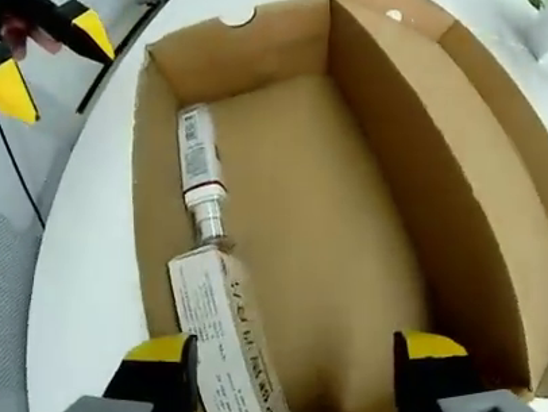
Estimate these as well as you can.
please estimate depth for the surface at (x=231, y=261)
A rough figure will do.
6 inches.
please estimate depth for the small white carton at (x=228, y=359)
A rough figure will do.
5 inches.
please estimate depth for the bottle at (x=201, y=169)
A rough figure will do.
8 inches.
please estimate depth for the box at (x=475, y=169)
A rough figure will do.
5 inches.
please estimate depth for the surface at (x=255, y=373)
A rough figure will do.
5 inches.
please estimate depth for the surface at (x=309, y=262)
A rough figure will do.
7 inches.
